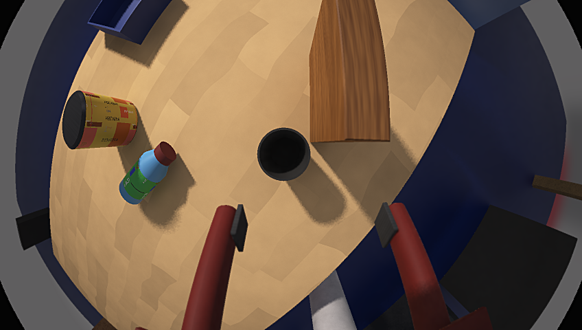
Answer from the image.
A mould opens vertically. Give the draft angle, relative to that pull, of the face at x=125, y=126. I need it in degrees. 0
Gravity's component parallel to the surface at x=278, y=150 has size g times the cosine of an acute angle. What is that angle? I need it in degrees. 90
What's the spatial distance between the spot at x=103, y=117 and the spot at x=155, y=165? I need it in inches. 3.8
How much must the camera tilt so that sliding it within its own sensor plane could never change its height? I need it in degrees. 6
